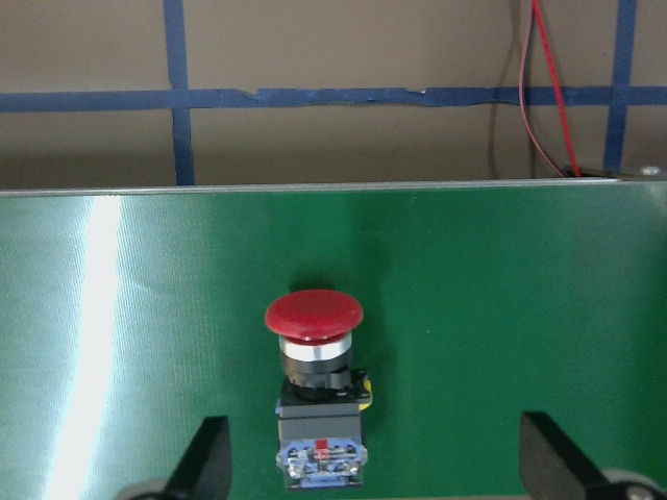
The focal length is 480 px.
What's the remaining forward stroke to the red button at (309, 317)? approximately 2.9 centimetres
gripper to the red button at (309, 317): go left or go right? left
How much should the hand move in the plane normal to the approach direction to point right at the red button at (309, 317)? 2.2 centimetres to the left and 2.9 centimetres up
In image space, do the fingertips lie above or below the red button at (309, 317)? below
